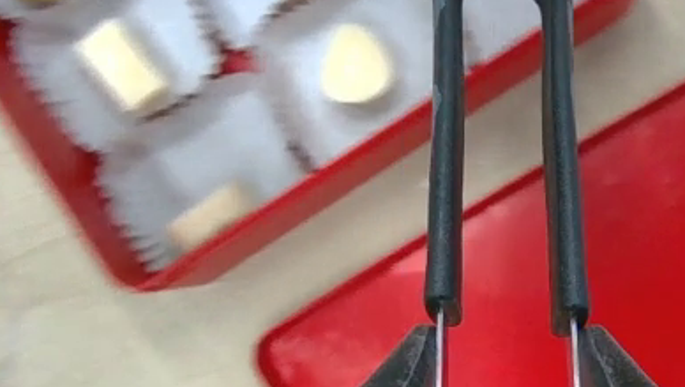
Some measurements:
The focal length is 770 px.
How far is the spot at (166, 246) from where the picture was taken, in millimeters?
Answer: About 354 millimeters.
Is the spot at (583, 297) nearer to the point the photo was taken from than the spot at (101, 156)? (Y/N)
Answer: Y.
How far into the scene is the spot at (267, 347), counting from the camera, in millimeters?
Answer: About 357 millimeters.
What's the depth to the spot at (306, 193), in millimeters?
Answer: About 309 millimeters.
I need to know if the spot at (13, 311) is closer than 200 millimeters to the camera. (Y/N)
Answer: N.
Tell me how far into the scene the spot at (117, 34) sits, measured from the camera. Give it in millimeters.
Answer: About 360 millimeters.
